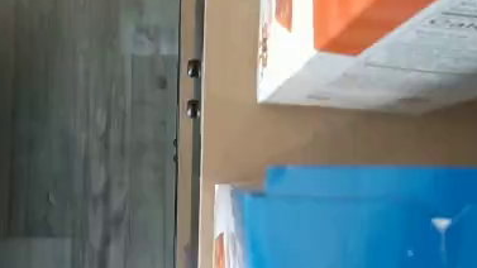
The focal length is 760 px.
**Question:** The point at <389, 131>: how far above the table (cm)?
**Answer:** About 0.0 cm

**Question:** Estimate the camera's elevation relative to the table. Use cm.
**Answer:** About 32.3 cm

